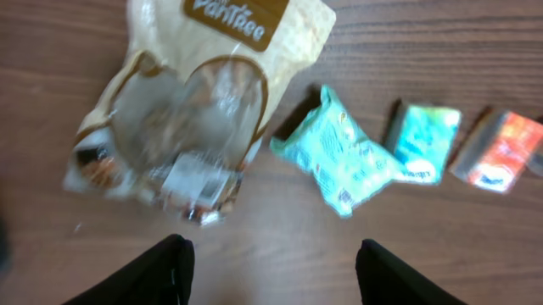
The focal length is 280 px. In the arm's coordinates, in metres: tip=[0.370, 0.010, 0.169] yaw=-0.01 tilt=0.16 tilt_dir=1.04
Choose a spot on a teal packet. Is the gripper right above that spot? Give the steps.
Teal packet: at (319, 140)
Where the gripper would land: (256, 133)
Offset right in the picture ≈ 0.052 m
Offset up in the picture ≈ 0.002 m
Picture right, in the arm's axes = (cos(yaw), sin(yaw)) = (cos(-0.01), sin(-0.01)) = (1.000, -0.010)
Picture up, in the arm's axes = (-sin(yaw), cos(yaw)) = (0.010, 1.000)
Move = offset right * picture right + offset up * picture up = 0.052 * (1.000, -0.010) + 0.002 * (0.010, 1.000) = (0.052, 0.001) m
Target = tip + move = (0.370, 0.010) + (0.052, 0.001) = (0.422, 0.011) m
Length of the move = sqrt(0.052^2 + 0.001^2) = 0.052 m
Lined up (within 0.02 m)? 0.052 >= 0.02, so no
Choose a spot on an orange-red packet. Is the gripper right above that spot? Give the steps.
Orange-red packet: at (501, 146)
Where the gripper would land: (256, 133)
Offset right in the picture ≈ 0.228 m
Offset up in the picture ≈ -0.009 m
Picture right, in the arm's axes = (cos(yaw), sin(yaw)) = (cos(-0.01), sin(-0.01)) = (1.000, -0.010)
Picture up, in the arm's axes = (-sin(yaw), cos(yaw)) = (0.010, 1.000)
Move = offset right * picture right + offset up * picture up = 0.228 * (1.000, -0.010) + (-0.009) * (0.010, 1.000) = (0.228, -0.011) m
Target = tip + move = (0.370, 0.010) + (0.228, -0.011) = (0.598, -0.001) m
Length of the move = sqrt(0.228^2 + (-0.011)^2) = 0.228 m
Lined up (within 0.02 m)? 0.228 >= 0.02, so no
